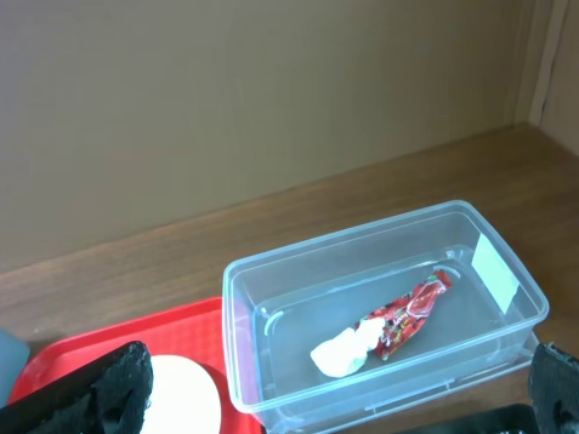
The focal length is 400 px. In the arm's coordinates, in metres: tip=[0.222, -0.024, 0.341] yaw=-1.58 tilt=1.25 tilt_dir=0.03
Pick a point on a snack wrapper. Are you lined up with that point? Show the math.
Snack wrapper: at (410, 308)
Where the gripper would land if it went straight down: below the picture
Error right in the picture ≈ 0.047 m
Error up in the picture ≈ 0.231 m
Picture right, in the arm's axes = (cos(yaw), sin(yaw)) = (cos(-1.58), sin(-1.58)) = (-0.009, -1.000)
Picture up, in the arm's axes = (-sin(yaw), cos(yaw)) = (1.000, -0.009)
Move = error right × picture right + error up × picture up = 0.047 × (-0.009, -1.000) + 0.231 × (1.000, -0.009) = (0.231, -0.049) m
Target = tip + move = (0.222, -0.024) + (0.231, -0.049) = (0.453, -0.073) m
Length of the move = √(0.231² + (-0.049)²) = 0.236 m
Lined up (within 0.02 m)? 0.236 ≥ 0.02, so no
